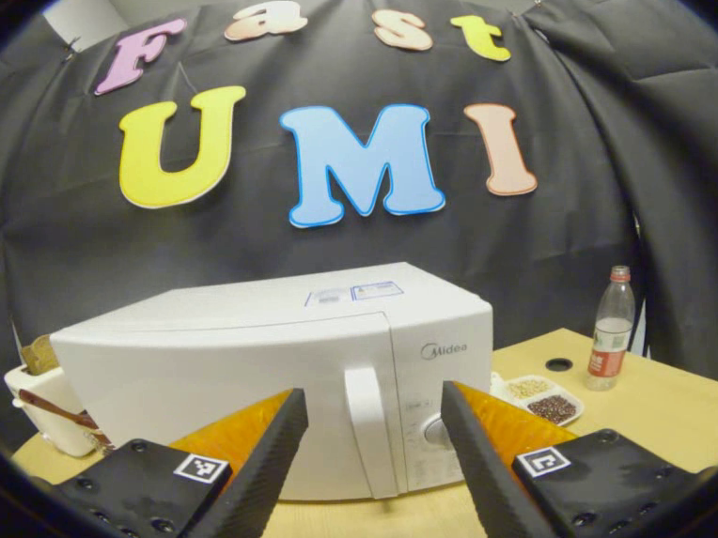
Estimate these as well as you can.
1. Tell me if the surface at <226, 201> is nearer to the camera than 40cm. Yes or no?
no
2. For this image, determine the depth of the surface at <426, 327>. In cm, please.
Around 19.7cm.
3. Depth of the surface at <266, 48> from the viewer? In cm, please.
That's 57.5cm.
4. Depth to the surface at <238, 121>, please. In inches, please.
Looks like 23.6in.
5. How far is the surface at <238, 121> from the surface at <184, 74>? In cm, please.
About 28.6cm.
